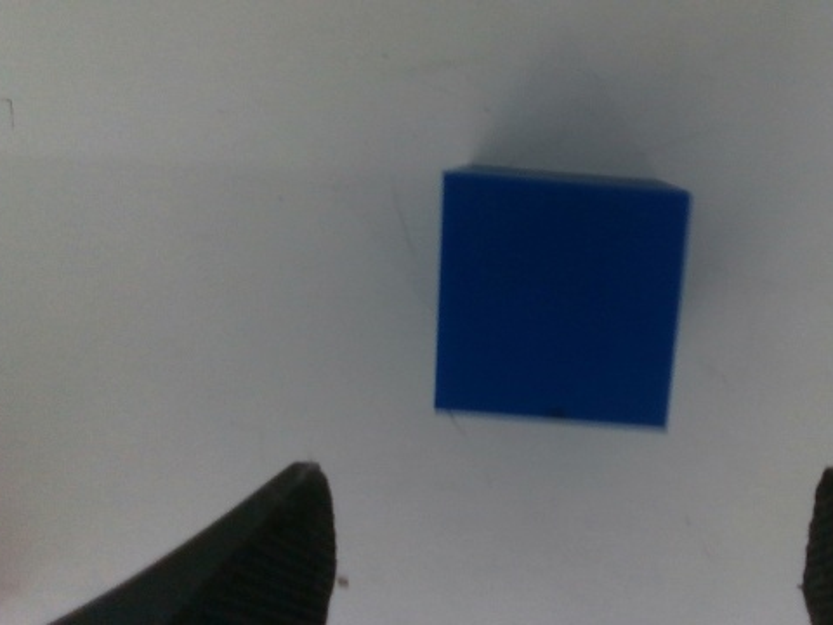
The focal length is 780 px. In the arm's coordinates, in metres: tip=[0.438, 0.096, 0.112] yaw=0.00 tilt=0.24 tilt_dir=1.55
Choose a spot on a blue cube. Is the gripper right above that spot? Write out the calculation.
Blue cube: at (561, 243)
Going straight down, the gripper lands at: (549, 394)
Gap right in the image ≈ 0.001 m
Gap up in the image ≈ 0.043 m
Image right, in the arm's axes = (cos(yaw), sin(yaw)) = (cos(0.00), sin(0.00)) = (1.000, 0.000)
Image up, in the arm's axes = (-sin(yaw), cos(yaw)) = (0.000, 1.000)
Move = gap right * image right + gap up * image up = 0.001 * (1.000, 0.000) + 0.043 * (0.000, 1.000) = (0.001, 0.043) m
Goal = tip + move = (0.438, 0.096) + (0.001, 0.043) = (0.439, 0.139) m
Distance to move = sqrt(0.001^2 + 0.043^2) = 0.043 m
Lined up (within 0.02 m)? 0.043 >= 0.02, so no
